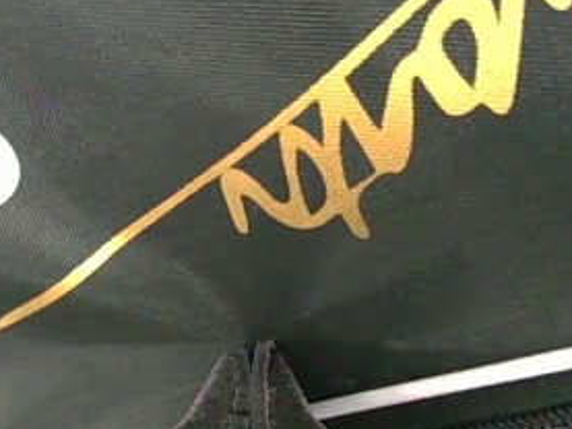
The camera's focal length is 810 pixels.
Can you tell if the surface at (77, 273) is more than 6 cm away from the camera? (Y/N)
Y
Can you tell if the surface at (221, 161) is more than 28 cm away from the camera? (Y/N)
N
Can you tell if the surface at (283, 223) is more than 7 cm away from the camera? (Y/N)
Y
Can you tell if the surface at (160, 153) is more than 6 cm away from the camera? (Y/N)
Y
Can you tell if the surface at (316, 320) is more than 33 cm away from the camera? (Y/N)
N
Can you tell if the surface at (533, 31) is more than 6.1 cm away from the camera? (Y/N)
Y
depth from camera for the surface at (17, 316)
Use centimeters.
The camera is 15.9 cm from the surface at (17, 316).
